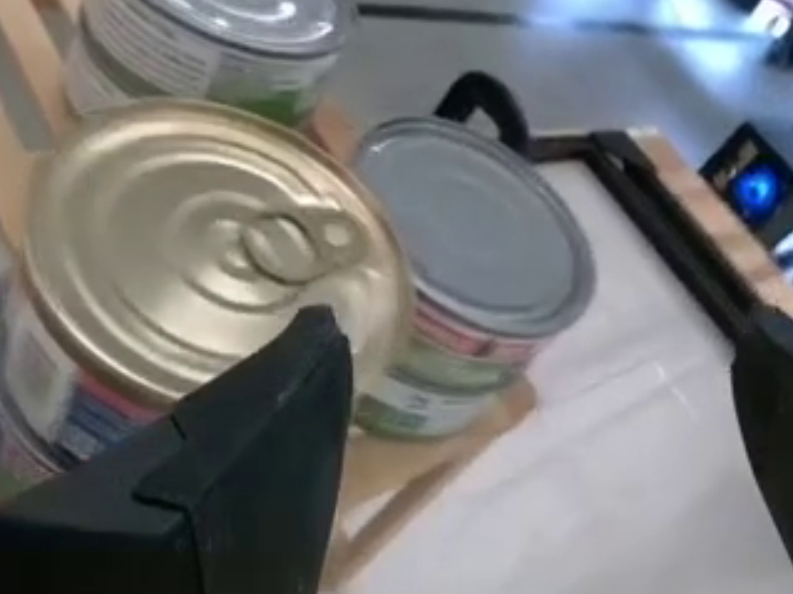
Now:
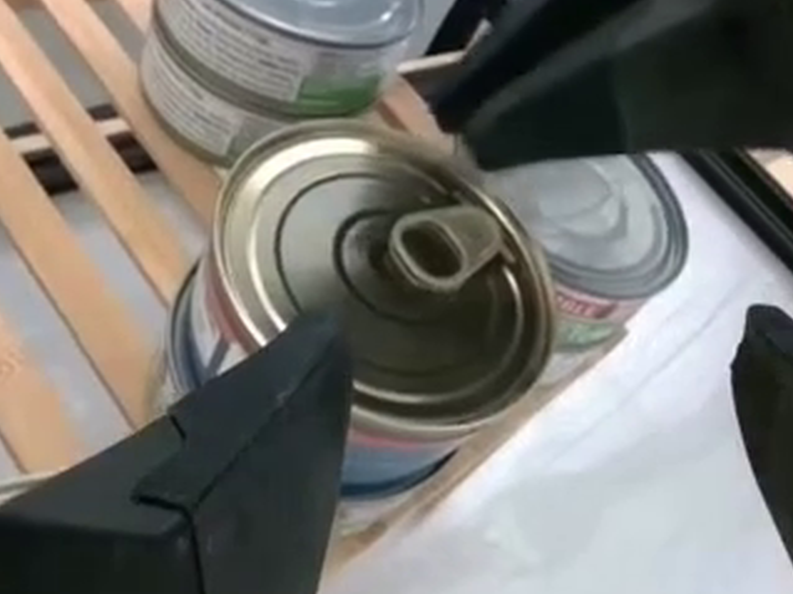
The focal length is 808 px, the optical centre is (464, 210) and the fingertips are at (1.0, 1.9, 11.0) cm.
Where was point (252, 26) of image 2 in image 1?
[159, 18]
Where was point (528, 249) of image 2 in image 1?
[390, 255]
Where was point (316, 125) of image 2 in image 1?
[181, 102]
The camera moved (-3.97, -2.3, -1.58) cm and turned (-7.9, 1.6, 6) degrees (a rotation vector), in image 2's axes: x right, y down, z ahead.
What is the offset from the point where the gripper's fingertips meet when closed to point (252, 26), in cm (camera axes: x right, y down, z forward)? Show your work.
In image 1: (159, 18)
Lens distortion: small
Without the rotation = (159, 18) rotated by (7.9, -1.6, -6) degrees = (94, -71)
Parallax in x = 94 - 252 = -158 px
Pixels from centre = 94 - 464 = -370 px
Depth = (focal length * move right - pixels from centre * move ahead) / parallax = (808 * (-3.97) - (-370) * (-1.58)) / (-158) = (-3207.76 - 584.6) / (-158) = -3792.36 / (-158) = 24.0 cm
Right of the camera = (x - centre x) * depth / focal length = (252 - 464) * 24.0 / 808 = -6.3 cm
Down from the camera = (y - centre y) * depth / focal length = (26 - 210) * 24.0 / 808 = -5.5 cm
Offset = (right, down, depth) - fingertips = (-6.3, -5.5, 24.0) - (1.0, 1.9, 11.0) = (-7.3, -7.4, 13.0) cm
Is that point where the fingertips would close? no
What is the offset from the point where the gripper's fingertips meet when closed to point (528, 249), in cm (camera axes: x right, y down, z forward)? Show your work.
In image 1: (390, 255)
Lens distortion: small
Without the rotation = (390, 255) rotated by (7.9, -1.6, -6) degrees = (366, 152)
Parallax in x = 366 - 528 = -162 px
Pixels from centre = 366 - 464 = -98 px
Depth = (focal length * move right - pixels from centre * move ahead) / parallax = (808 * (-3.97) - (-98) * (-1.58)) / (-162) = (-3207.76 - 154.84) / (-162) = -3362.6 / (-162) = 20.8 cm
Right of the camera = (x - centre x) * depth / focal length = (528 - 464) * 20.8 / 808 = 1.6 cm
Down from the camera = (y - centre y) * depth / focal length = (249 - 210) * 20.8 / 808 = 1.0 cm
Offset = (right, down, depth) - fingertips = (1.6, 1.0, 20.8) - (1.0, 1.9, 11.0) = (0.6, -0.9, 9.8) cm
Is that point where the fingertips would close? no
